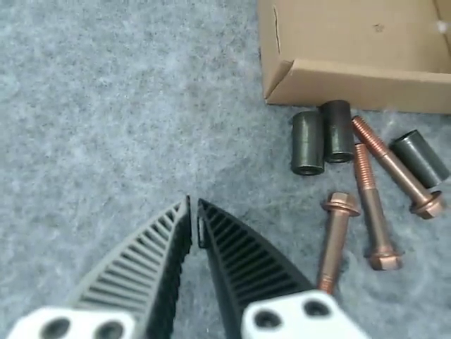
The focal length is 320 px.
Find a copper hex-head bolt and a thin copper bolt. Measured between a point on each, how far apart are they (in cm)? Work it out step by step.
Copper hex-head bolt: pixel (342, 206), depth ≈ 17.5 cm
Thin copper bolt: pixel (384, 258), depth ≈ 17.5 cm
Gap across the image ≈ 3.6 cm
Depth gap = 17.5 - 17.5 = 0.0 cm
Total distance = √(gap across the image² + depth gap²) = √(3.6² + 0.0²) = 3.6 cm
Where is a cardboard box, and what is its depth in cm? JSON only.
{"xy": [376, 54], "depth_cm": 22.4}
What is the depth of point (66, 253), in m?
0.152
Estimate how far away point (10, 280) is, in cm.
14.5
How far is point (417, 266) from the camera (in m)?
0.187
